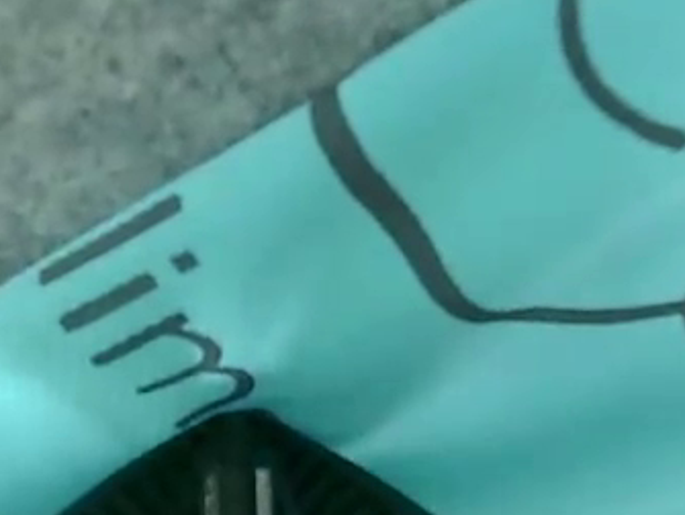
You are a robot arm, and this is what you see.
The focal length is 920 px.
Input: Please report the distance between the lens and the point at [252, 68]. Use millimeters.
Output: 104 millimeters
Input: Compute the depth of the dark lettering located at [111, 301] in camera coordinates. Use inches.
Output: 4.4 inches
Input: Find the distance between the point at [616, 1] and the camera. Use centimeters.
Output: 9.9 centimeters
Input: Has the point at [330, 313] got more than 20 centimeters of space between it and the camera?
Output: No
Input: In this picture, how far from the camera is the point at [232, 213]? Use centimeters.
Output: 11.0 centimeters
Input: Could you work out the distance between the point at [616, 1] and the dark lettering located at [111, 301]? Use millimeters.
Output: 67 millimeters
